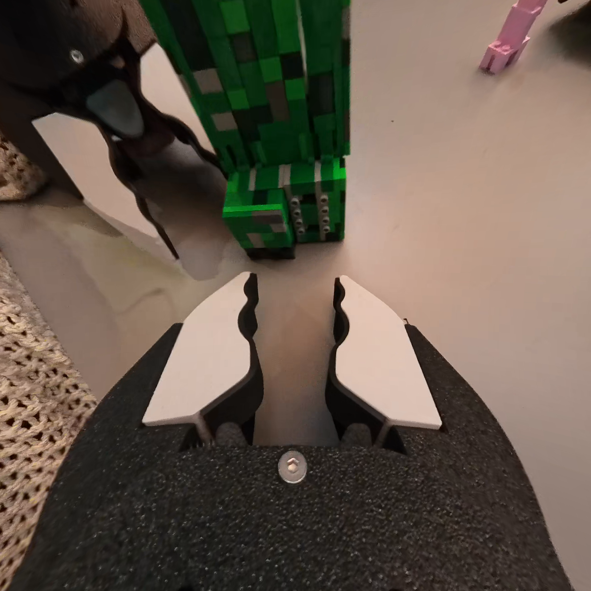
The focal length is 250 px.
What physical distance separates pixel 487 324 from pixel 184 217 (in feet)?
0.723

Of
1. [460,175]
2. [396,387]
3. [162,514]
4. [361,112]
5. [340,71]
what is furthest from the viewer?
[361,112]

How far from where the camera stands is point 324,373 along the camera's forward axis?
144mm

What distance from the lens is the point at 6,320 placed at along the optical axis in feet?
0.466

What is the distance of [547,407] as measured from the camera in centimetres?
12.3

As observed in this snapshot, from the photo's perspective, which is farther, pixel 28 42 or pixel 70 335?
pixel 70 335

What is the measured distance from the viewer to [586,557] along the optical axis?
10.4cm

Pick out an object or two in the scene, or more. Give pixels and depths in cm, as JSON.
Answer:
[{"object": "cream knitted cloth", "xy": [29, 367], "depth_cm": 13.5}, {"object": "pale table", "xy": [464, 223], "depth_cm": 16.1}]

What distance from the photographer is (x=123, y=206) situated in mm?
143

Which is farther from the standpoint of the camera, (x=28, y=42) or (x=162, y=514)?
(x=28, y=42)

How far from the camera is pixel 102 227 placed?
0.683ft

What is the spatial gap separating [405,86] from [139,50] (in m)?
0.196

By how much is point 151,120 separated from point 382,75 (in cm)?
19.5

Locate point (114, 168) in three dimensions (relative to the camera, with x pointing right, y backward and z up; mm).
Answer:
(-102, -140, 72)

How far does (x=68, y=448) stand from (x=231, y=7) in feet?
0.696

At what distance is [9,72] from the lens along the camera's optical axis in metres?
0.119

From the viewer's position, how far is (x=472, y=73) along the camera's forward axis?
201mm

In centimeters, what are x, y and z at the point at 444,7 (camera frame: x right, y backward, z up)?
(14.0, -23.3, 27.0)
